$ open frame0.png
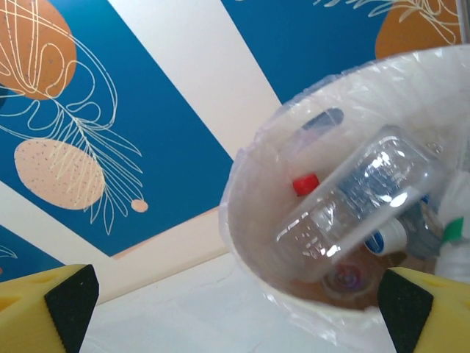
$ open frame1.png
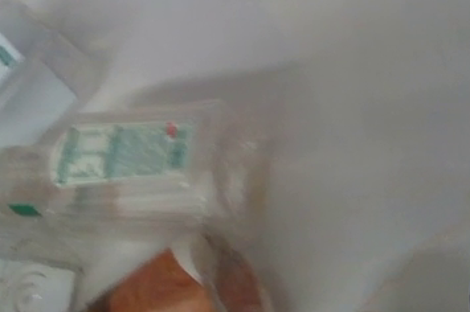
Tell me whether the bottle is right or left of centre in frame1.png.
left

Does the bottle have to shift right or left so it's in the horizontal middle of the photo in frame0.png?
left

